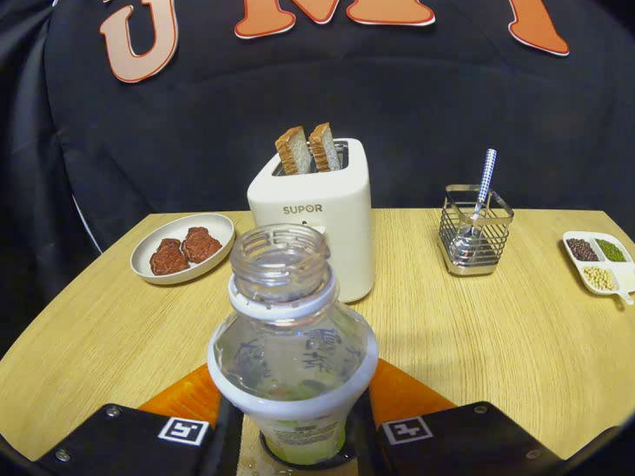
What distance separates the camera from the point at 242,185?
23.83 inches

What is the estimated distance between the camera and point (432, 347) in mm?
252

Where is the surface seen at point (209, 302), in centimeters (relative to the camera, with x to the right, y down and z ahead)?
(-14.1, 9.9, 34.9)

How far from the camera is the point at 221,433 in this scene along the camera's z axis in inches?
2.74

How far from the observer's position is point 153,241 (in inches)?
19.20

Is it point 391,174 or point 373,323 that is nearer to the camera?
point 373,323

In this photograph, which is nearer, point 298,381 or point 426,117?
point 298,381

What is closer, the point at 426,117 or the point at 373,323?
the point at 373,323

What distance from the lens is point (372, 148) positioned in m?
0.481

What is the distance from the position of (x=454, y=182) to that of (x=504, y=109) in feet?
0.633

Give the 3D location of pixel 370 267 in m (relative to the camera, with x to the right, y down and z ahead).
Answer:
(0.060, 0.038, 0.314)

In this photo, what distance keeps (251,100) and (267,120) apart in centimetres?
5.7

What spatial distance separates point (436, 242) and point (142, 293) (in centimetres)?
47.3

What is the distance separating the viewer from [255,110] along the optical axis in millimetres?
487

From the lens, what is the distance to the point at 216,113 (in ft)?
1.666

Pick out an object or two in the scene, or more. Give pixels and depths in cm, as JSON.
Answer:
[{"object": "uncapped bottle", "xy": [292, 348], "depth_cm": 8.5}, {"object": "table", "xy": [518, 348], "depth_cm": 22.2}, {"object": "toaster", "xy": [314, 213], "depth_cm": 25.2}]

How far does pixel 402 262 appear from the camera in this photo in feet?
1.289

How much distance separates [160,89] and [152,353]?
617 mm
